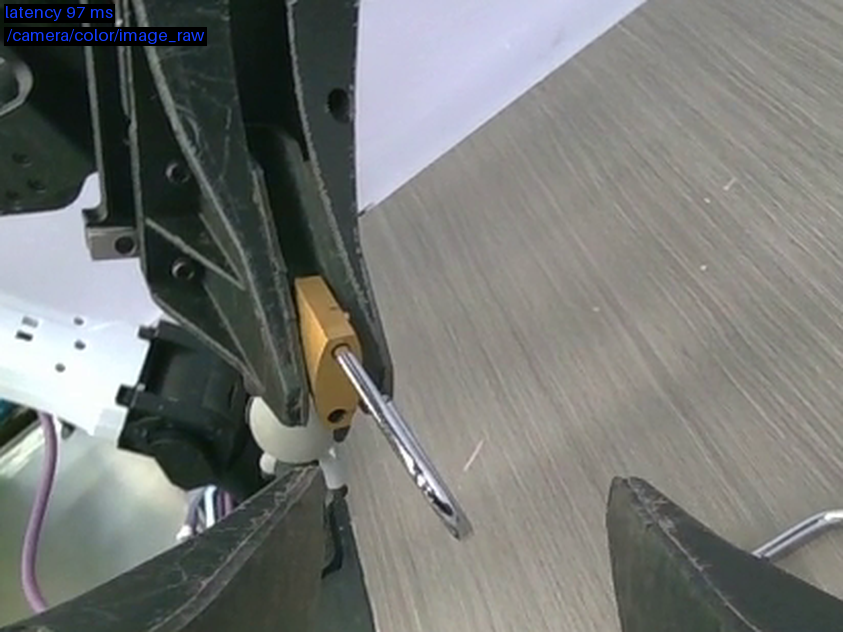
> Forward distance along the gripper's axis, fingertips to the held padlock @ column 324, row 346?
46 mm
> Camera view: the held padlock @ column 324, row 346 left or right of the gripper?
left
